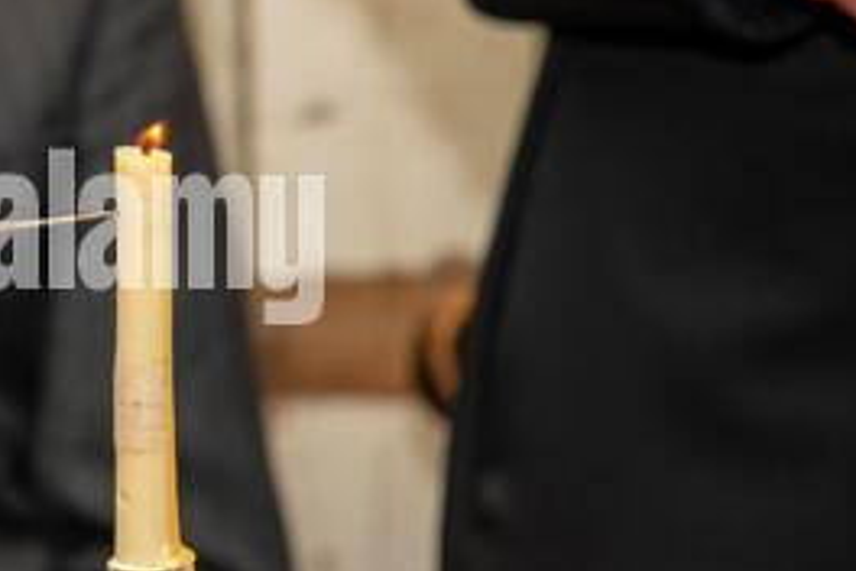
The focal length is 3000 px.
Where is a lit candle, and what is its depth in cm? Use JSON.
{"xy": [147, 355], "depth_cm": 100.3}
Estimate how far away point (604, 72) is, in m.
1.454
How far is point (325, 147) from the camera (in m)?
2.156
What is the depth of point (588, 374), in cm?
144.6
